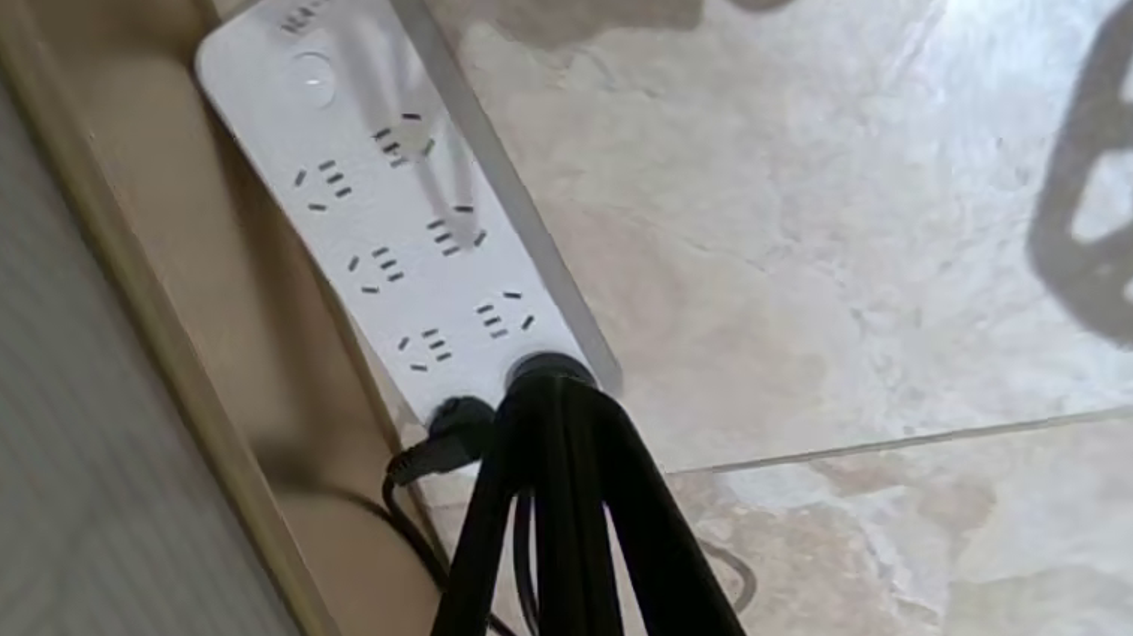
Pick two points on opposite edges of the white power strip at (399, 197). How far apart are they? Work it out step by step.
Physical size ≈ 10.0 cm
Edges: (307, 251), (499, 141)
Size in pixels = √((499 - 307)² + (251 - 141)²) = 221 px
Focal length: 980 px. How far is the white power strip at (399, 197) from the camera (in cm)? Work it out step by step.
Depth = focal length · physical size / size in pixels = 980 · 10.0 / 221 = 44.3 cm
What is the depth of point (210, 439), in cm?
40.3
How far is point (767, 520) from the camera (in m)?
0.499
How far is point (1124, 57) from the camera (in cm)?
34.5
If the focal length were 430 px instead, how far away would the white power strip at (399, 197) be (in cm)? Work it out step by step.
Depth = focal length · physical size / size in pixels = 430 · 10.0 / 221 = 19.5 cm
